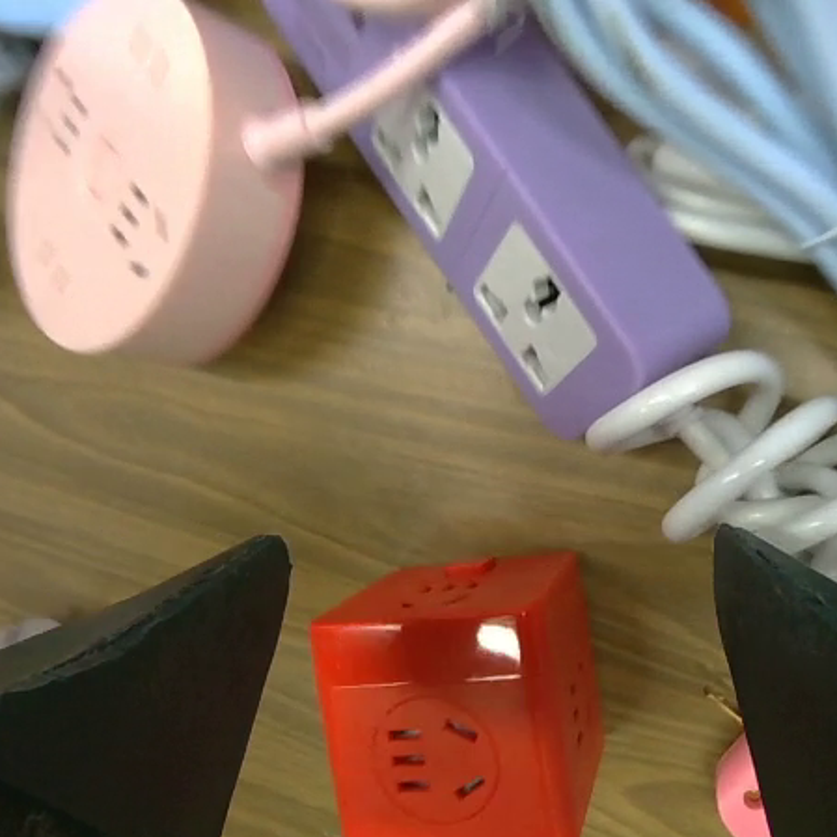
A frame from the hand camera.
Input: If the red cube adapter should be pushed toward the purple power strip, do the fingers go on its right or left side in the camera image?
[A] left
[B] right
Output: [A]
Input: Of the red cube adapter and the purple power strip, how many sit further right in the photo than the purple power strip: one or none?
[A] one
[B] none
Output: [B]
